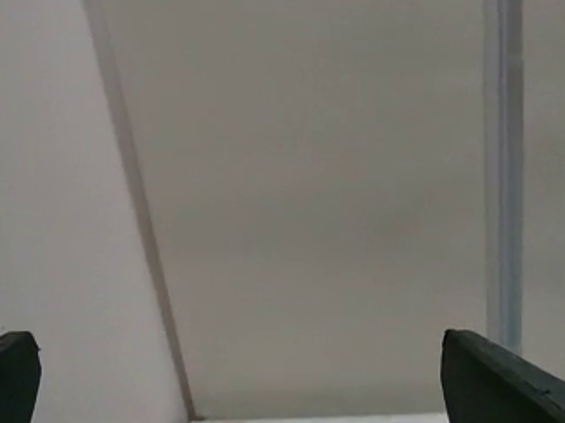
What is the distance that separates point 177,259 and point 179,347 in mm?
121

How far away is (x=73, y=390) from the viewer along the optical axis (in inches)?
22.80

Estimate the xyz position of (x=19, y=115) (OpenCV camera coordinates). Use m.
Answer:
(-0.210, -0.076, 0.542)

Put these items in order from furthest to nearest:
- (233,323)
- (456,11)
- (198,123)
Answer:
(233,323), (198,123), (456,11)

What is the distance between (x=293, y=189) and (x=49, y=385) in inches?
12.91

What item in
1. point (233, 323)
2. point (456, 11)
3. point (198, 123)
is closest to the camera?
point (456, 11)

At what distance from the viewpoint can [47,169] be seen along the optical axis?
1.892 feet

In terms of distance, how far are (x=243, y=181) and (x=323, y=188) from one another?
0.09 meters

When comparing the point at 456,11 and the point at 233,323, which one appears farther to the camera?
the point at 233,323

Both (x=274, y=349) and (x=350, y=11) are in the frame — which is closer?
(x=350, y=11)

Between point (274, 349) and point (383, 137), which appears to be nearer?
point (383, 137)

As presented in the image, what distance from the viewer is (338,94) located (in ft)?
2.29

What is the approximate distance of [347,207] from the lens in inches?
29.08

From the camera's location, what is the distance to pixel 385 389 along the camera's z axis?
0.81m

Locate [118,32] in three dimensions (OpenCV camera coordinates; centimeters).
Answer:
(-16.6, -18.1, 69.8)

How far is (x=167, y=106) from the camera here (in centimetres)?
72.1

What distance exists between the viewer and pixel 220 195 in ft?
2.46

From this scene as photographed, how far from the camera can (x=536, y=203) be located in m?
0.71

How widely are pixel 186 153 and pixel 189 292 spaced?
0.553 ft

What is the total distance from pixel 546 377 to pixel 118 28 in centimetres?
65.8

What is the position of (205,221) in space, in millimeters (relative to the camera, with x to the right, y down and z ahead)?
(-87, 11, 762)

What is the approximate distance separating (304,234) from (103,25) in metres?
0.30

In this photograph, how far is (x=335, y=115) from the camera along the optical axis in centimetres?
70.5
